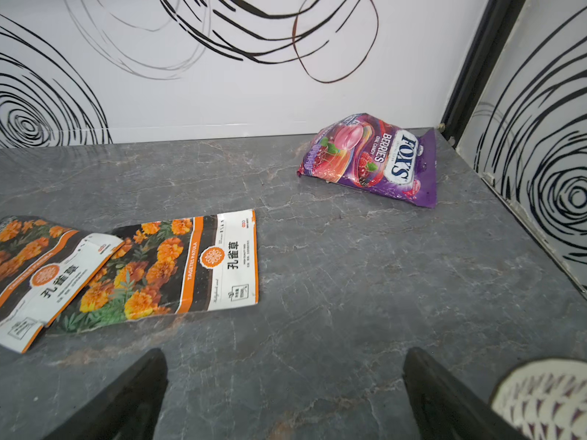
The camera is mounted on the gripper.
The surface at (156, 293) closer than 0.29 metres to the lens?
yes
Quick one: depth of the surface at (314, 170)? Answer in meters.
0.320
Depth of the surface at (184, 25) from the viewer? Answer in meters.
0.353
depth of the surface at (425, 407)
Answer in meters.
0.084
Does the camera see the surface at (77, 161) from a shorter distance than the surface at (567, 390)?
no
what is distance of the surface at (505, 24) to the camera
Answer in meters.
0.335
